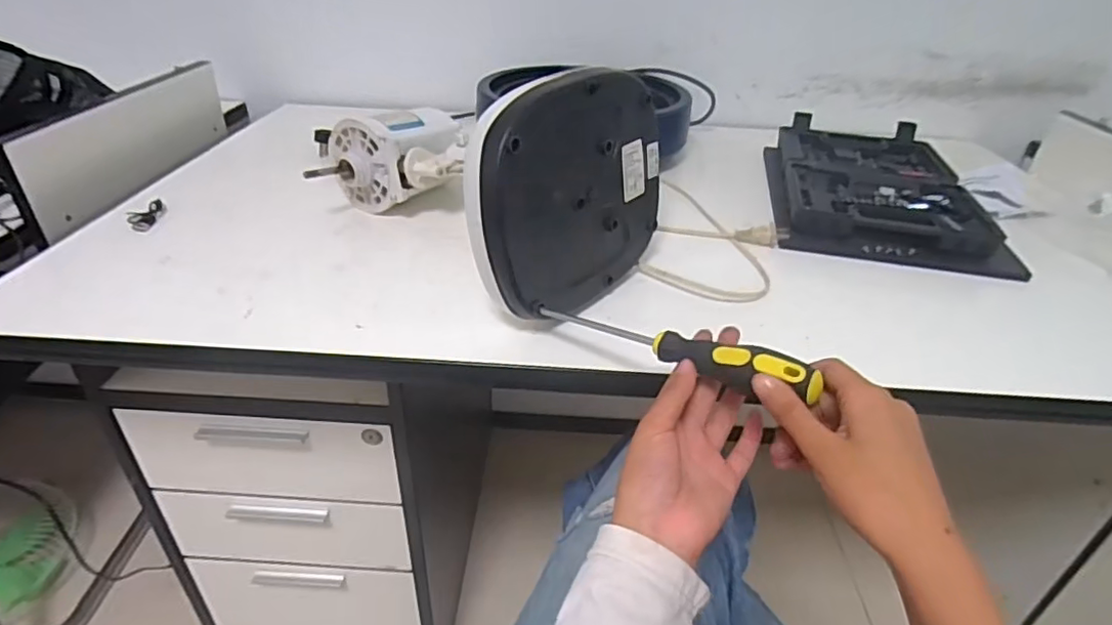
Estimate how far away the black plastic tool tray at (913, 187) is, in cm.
78.6
